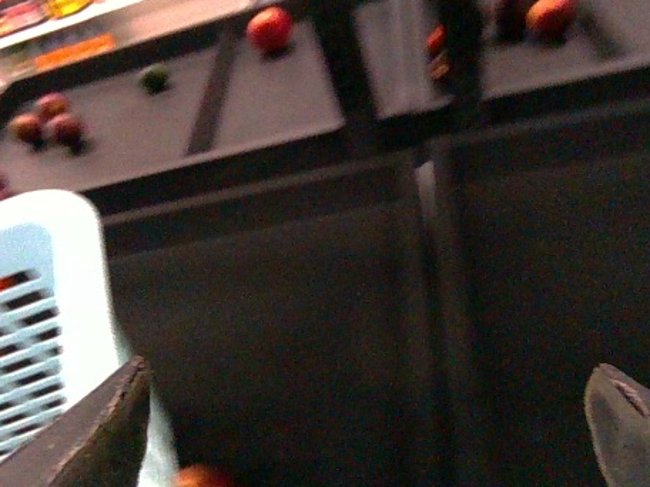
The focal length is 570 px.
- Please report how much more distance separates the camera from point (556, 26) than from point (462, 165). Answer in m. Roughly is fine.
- Along the optical axis, point (556, 26) is offset behind point (462, 165) by 0.26 m.
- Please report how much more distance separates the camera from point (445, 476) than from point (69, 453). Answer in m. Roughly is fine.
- Along the optical axis, point (445, 476) is offset behind point (69, 453) by 0.39 m.
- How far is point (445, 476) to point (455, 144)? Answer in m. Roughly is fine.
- The Euclidean distance from point (445, 476) to point (455, 144) measures 0.46 m.
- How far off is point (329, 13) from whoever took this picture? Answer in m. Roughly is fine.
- From where the picture was taken, point (329, 13) is about 0.72 m away.
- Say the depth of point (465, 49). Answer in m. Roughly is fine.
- Point (465, 49) appears at a camera distance of 0.75 m.
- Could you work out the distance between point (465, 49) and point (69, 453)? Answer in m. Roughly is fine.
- The distance from point (465, 49) to point (69, 453) is 0.77 m.
